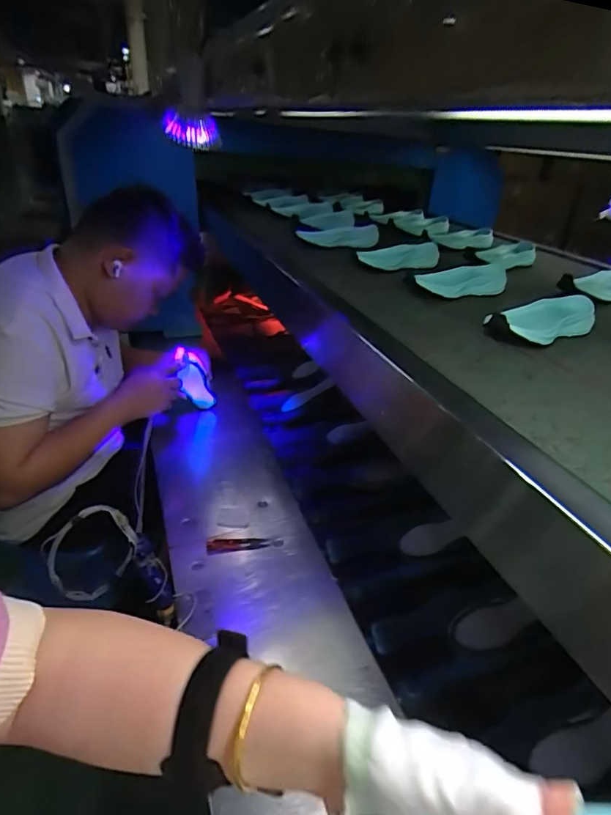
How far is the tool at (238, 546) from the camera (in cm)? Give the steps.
Opposite edges: (205, 546), (271, 540)
True span across the view: about 11.0 cm
Span in the image = sqrt((271 - 205)^2 + (546 - 540)^2) = 66 px
Focal length: about 480 px
Distance = focal length * true span / span in the image = 480 * 11.0 / 66 = 80.0 cm
